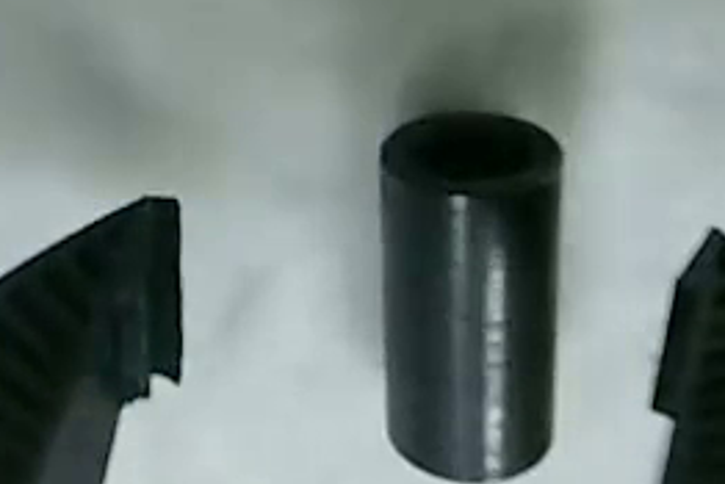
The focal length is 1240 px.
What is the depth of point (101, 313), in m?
0.116
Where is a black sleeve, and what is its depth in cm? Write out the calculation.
Pixel: (471, 294)
Endpoints: (470, 112), (470, 482)
Apparent size = 482 - 112 = 370 px
True size ≈ 4.2 cm
Depth = focal length · true size / apparent size = 1240 · 4.2 / 370 = 14.1 cm
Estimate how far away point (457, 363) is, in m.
0.135
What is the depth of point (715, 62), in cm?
14.8
